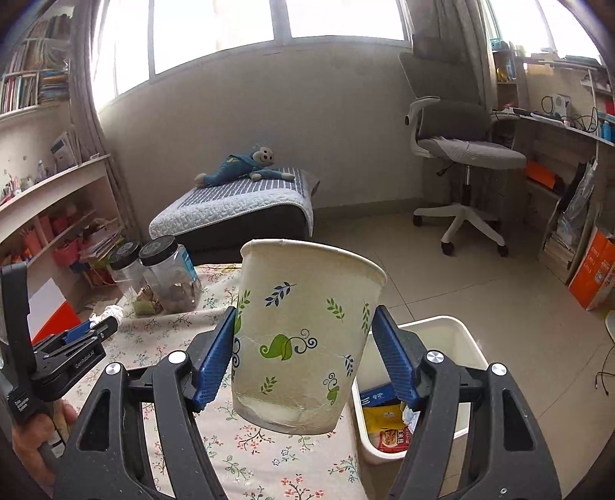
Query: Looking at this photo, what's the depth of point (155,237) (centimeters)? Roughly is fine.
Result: 71 cm or so.
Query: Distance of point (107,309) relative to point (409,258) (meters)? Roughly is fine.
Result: The distance is about 1.04 m.
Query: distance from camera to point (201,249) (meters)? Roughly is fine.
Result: Roughly 0.74 m.
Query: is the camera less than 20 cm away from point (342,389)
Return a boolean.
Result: true
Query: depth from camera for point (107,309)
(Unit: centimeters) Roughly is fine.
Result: 20 cm.
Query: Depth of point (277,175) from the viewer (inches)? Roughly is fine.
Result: Maybe 33 in.
